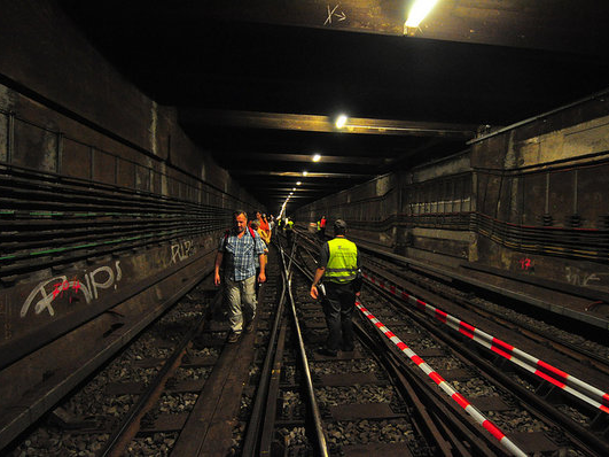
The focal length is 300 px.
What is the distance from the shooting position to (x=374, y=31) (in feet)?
16.2

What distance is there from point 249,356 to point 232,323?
2.47 feet

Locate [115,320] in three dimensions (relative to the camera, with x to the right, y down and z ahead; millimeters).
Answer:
(-3207, 1577, 5274)

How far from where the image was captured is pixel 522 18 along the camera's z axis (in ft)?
16.6

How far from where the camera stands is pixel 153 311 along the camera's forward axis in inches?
235

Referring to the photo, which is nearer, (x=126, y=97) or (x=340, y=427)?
(x=340, y=427)

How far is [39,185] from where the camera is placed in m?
3.98

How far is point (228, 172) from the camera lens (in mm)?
20329

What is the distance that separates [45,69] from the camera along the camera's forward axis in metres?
4.00

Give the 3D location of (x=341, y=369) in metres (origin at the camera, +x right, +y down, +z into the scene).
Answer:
(0.54, 2.01, 4.26)

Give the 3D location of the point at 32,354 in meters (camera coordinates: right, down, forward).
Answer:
(-3.10, 1.44, 3.59)

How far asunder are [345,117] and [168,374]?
8790 millimetres

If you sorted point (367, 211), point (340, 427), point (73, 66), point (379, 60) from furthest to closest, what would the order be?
point (367, 211), point (379, 60), point (73, 66), point (340, 427)

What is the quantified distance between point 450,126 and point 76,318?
11693 millimetres

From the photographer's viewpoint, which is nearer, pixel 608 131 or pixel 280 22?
pixel 280 22

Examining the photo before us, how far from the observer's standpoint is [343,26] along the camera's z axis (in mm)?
4882

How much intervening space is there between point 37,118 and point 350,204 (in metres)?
26.5

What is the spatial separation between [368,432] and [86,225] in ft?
16.3

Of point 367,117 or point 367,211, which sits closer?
point 367,117

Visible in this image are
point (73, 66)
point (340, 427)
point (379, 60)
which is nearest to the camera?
point (340, 427)

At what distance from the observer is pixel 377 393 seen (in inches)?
143

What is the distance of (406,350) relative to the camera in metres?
3.61

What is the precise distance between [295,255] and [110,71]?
39.7ft
